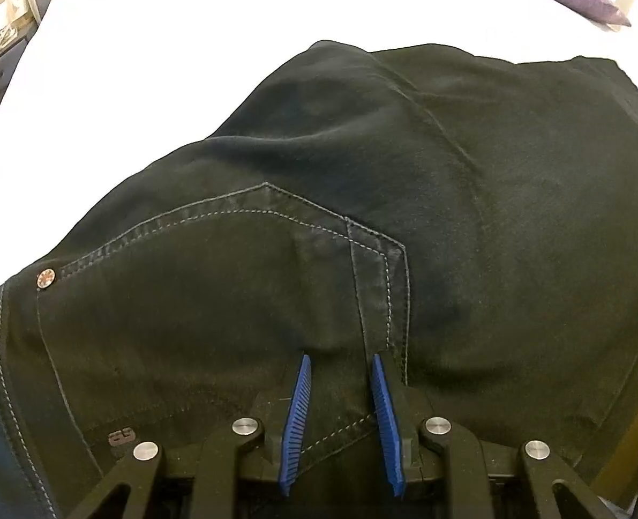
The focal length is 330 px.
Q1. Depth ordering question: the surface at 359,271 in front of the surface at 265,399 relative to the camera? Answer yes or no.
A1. no

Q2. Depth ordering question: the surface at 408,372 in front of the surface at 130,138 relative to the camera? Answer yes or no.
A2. yes

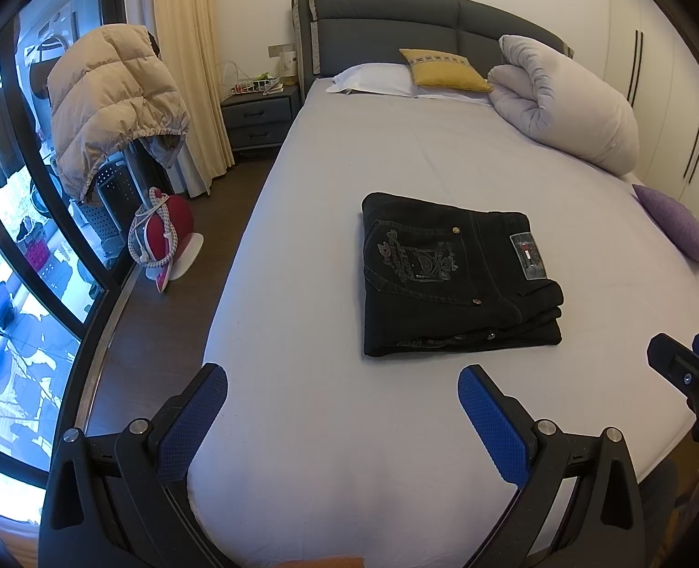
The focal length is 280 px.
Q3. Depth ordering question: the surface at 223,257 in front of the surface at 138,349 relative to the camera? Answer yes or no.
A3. no

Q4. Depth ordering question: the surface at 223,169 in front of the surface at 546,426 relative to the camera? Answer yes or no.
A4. no

